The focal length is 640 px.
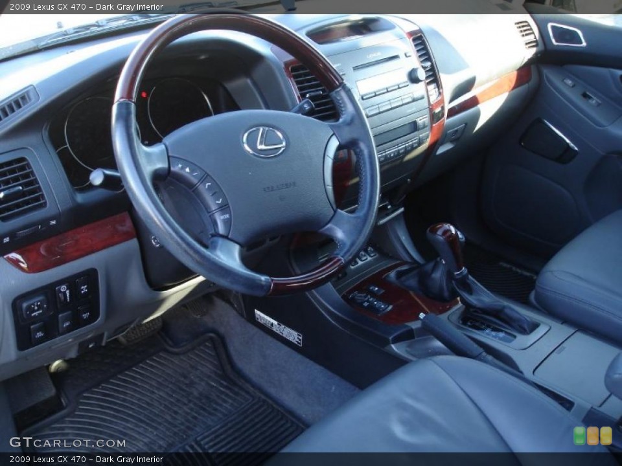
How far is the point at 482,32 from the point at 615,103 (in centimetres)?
60

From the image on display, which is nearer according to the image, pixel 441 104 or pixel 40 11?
pixel 40 11

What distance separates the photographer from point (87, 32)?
172 centimetres

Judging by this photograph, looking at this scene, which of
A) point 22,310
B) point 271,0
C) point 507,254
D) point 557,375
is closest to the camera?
point 22,310

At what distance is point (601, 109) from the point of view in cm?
253

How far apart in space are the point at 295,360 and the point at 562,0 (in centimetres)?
191

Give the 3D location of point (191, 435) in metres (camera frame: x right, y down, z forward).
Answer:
(-0.37, 0.63, 2.00)

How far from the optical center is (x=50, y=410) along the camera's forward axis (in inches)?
77.5

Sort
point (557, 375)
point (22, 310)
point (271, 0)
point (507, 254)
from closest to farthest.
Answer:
point (22, 310), point (557, 375), point (271, 0), point (507, 254)

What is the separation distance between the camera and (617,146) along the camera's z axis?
2443mm

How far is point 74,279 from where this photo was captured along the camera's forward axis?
1.54m

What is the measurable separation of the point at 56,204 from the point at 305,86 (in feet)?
2.40

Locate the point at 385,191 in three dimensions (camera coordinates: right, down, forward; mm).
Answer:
(255, -144, 2213)

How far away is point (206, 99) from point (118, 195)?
0.40 meters

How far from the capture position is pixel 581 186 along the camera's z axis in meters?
2.57

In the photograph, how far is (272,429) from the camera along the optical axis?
6.64 ft

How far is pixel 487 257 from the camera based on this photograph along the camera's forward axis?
286 cm

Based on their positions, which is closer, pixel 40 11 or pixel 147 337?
pixel 40 11

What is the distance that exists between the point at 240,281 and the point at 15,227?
55cm

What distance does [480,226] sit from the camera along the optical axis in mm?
2957

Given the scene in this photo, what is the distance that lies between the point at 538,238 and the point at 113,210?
1.87 meters

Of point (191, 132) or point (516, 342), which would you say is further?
point (516, 342)

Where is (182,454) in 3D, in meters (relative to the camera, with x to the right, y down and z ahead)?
(-0.39, 0.67, 1.95)
